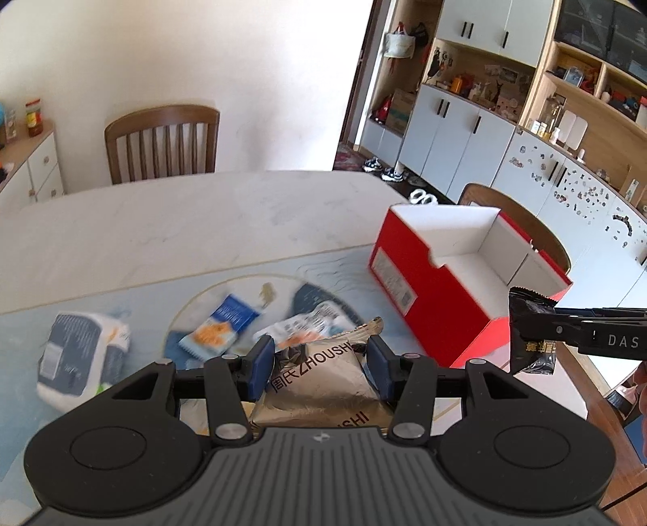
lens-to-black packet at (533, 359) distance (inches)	6.9
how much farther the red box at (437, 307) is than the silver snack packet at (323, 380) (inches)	8.4
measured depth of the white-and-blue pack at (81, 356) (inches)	8.5
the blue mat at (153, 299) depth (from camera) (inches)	13.3
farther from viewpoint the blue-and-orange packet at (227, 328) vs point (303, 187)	point (303, 187)
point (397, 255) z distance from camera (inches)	15.7
